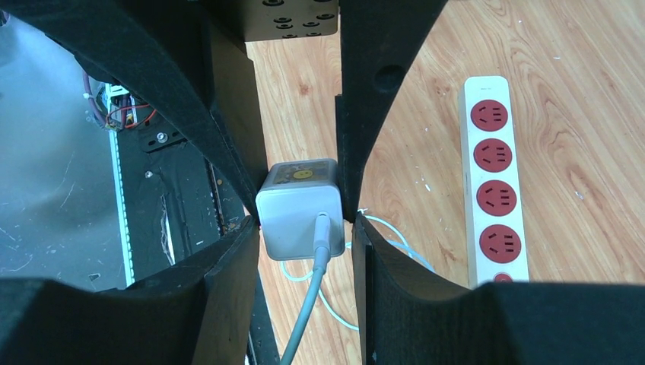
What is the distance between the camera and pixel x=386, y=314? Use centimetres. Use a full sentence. Along the camera's viewing axis, pixel x=386, y=314 is 7.3 centimetres out.
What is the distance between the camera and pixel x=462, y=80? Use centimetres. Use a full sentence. Along the camera's viewing axis, pixel x=462, y=80 is 39.3 centimetres out.
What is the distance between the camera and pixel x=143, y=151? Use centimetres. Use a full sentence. Along the camera's viewing axis, pixel x=143, y=151 is 43.8 centimetres out.
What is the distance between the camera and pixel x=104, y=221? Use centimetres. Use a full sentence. Along the camera's viewing axis, pixel x=104, y=221 is 42.1 centimetres out.
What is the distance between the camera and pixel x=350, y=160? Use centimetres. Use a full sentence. Along the camera's viewing axis, pixel x=350, y=160 is 10.9 centimetres out.
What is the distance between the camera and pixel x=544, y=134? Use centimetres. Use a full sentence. Along the camera's viewing axis, pixel x=544, y=134 is 36.0 centimetres out.
